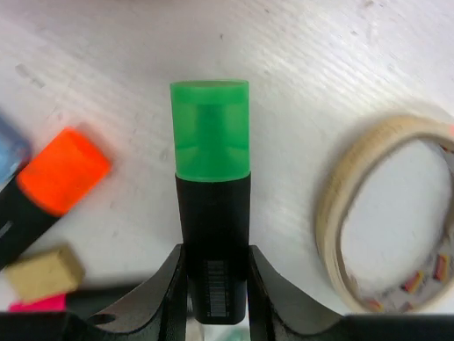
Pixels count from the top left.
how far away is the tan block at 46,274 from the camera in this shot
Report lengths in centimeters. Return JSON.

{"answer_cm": 17.2}

